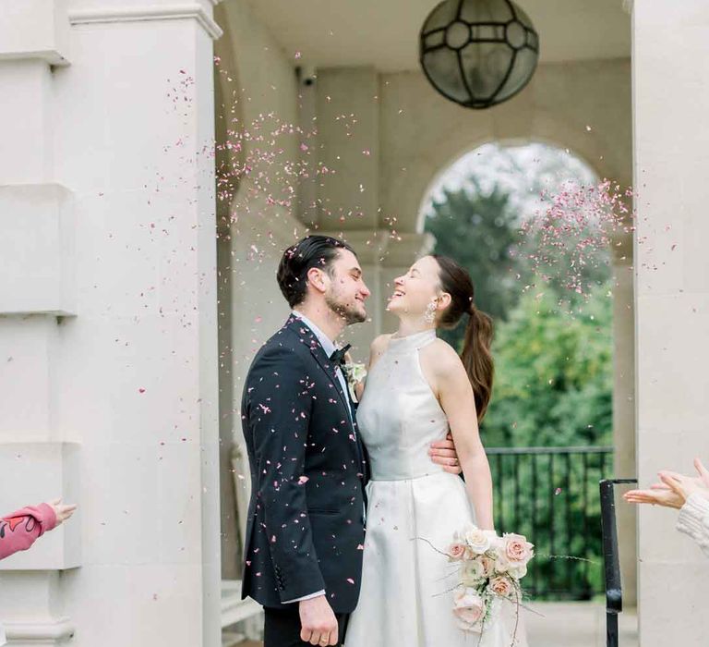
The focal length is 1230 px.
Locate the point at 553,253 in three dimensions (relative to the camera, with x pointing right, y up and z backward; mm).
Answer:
(652, 229, -4047)

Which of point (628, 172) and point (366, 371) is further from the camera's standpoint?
point (628, 172)

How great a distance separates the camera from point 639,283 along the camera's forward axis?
406 centimetres

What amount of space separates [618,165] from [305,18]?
244 centimetres

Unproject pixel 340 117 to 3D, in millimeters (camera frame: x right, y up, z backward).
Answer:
(-100, 1436, -8625)

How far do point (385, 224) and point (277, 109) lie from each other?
1.46m

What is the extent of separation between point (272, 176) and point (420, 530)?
438cm

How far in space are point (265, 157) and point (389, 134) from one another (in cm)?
482

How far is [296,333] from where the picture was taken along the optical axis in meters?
3.61

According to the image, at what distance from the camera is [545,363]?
21.2 meters

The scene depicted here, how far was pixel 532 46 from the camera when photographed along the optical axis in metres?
5.72

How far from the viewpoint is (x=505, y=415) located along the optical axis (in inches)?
845

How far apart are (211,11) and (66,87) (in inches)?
23.6

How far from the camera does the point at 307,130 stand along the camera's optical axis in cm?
855

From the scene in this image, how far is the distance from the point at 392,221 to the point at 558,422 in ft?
41.9

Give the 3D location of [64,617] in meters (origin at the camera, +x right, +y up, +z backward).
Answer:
(-1.00, -1.02, -4.27)

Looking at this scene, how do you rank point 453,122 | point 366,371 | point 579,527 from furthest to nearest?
point 579,527, point 453,122, point 366,371

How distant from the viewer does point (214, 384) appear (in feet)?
14.4

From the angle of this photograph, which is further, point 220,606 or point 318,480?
point 220,606

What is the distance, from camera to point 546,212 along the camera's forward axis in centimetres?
412

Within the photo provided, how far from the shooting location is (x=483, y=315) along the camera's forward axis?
13.1 ft

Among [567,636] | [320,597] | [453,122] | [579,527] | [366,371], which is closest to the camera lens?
[320,597]

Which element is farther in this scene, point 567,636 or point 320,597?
point 567,636
